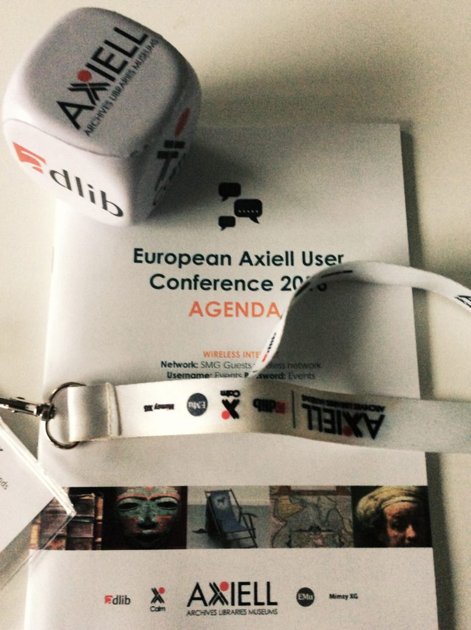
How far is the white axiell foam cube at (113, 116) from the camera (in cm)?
21.9
